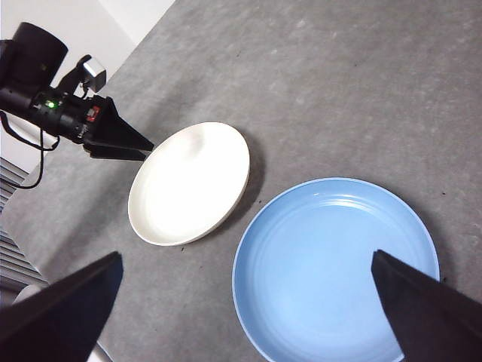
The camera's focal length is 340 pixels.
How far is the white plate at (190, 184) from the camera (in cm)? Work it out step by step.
True size ≈ 19.5 cm
Edge pixels: (142, 238), (236, 130)
Size in the image = √((236 - 142)² + (238 - 130)²) = 143 px
Distance = focal length · true size / size in the image = 340 · 19.5 / 143 = 46.4 cm
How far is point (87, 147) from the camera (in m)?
0.461
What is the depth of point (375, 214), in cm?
35.0
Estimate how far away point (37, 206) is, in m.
0.656
